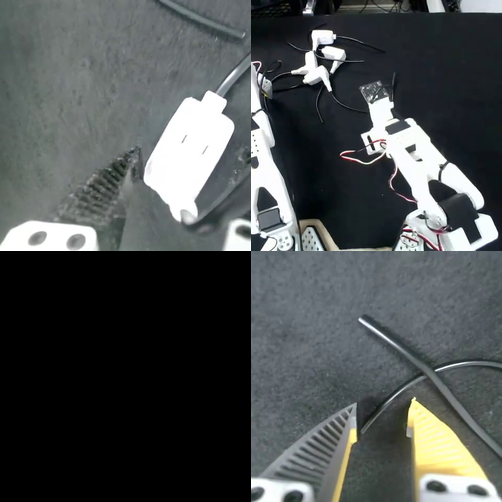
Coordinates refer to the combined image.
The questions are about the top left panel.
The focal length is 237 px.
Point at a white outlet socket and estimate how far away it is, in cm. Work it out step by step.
Pixel: (193, 149)
Edge pixels: (166, 203), (212, 92)
Size in the image = sqrt((212 - 166)**2 + (203 - 92)**2) = 120 px
Physical size ~ 6.1 cm
Distance = focal length * physical size / size in the image = 237 * 6.1 / 120 = 12.0 cm
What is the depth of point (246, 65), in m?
0.128
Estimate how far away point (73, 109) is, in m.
0.139
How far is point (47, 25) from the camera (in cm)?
13.1
